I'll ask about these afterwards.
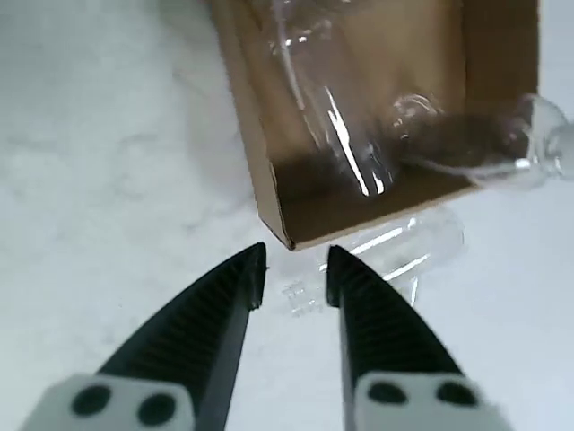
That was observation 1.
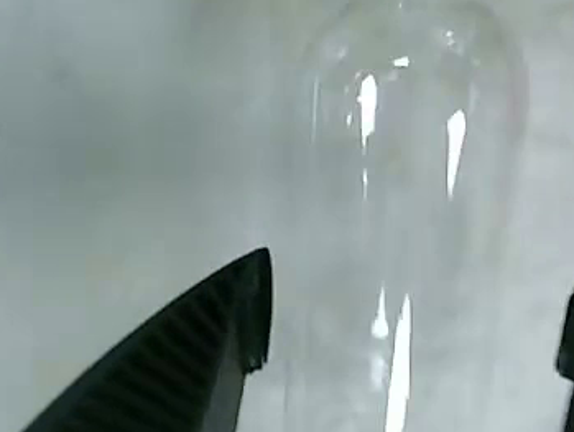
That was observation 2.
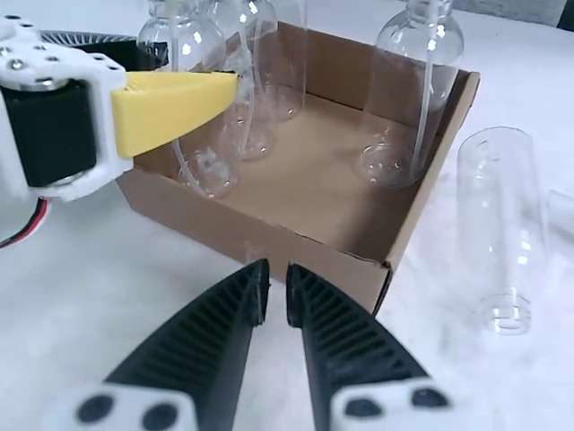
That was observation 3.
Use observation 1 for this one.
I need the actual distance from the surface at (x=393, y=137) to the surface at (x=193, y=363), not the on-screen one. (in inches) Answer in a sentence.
The estimated distance from the surface at (x=193, y=363) to the surface at (x=393, y=137) is 8.9in.
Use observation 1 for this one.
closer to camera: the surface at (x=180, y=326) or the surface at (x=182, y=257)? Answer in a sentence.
Looking at the surface at (x=180, y=326) and the surface at (x=182, y=257), what sits nearer the lens is the surface at (x=180, y=326).
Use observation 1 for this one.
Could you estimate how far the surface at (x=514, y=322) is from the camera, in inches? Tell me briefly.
The surface at (x=514, y=322) is at a depth of 15.5in.
